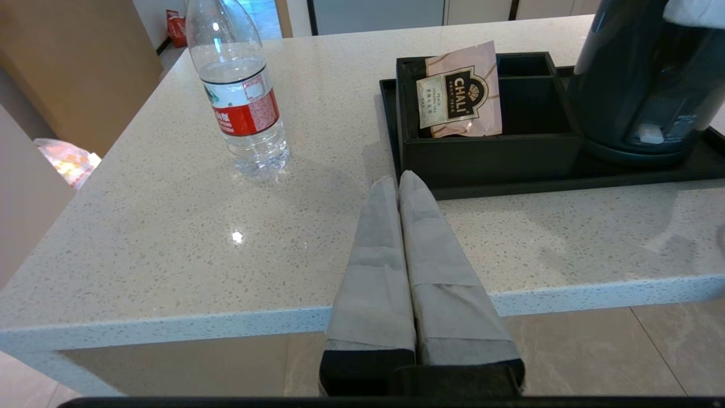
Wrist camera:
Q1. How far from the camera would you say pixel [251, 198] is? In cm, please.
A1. 39.2 cm, roughly.

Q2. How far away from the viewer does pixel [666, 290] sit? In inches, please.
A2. It's about 11.9 in away.

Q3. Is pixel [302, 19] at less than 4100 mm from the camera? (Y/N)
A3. Y.

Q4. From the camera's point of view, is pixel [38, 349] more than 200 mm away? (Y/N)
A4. Y.

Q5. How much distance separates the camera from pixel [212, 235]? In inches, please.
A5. About 14.1 in.

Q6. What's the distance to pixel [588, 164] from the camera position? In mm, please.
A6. 387 mm from the camera.

